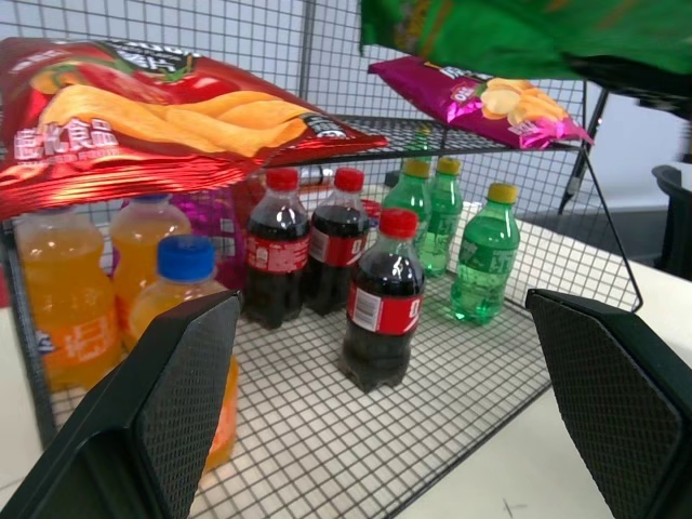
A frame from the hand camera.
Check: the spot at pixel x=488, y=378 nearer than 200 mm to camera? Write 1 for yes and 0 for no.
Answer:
0
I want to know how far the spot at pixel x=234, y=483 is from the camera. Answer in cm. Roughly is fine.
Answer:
27 cm
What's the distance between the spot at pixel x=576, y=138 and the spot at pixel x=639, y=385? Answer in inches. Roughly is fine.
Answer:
15 in
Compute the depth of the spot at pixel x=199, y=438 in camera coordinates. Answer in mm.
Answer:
76 mm
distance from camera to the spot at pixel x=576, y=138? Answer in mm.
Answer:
380 mm
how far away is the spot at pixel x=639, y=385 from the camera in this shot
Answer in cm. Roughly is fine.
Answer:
6 cm
